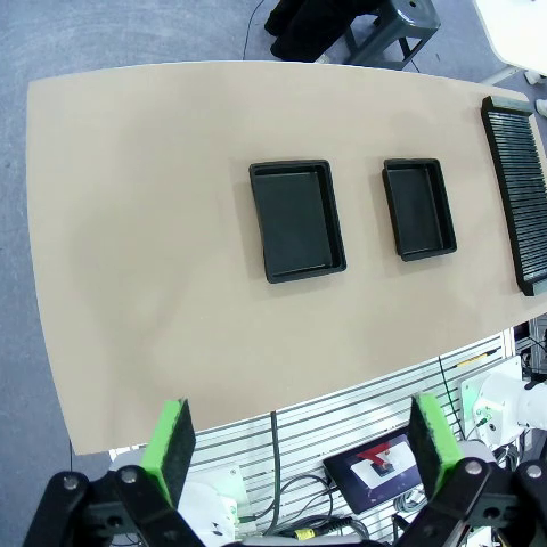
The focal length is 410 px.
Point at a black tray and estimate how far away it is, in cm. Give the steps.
Position in the image: (292, 190)
Edge pixels: (288, 162), (307, 277)
Size in pixels = √((307 - 288)² + (277 - 162)²) = 117 px
True size ≈ 18.8 cm
Depth = focal length · true size / size in pixels = 410 · 18.8 / 117 = 65.9 cm
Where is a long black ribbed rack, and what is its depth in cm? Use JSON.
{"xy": [535, 245], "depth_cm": 88.6}
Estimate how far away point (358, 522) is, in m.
0.843
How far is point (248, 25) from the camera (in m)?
1.563
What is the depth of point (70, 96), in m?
0.533
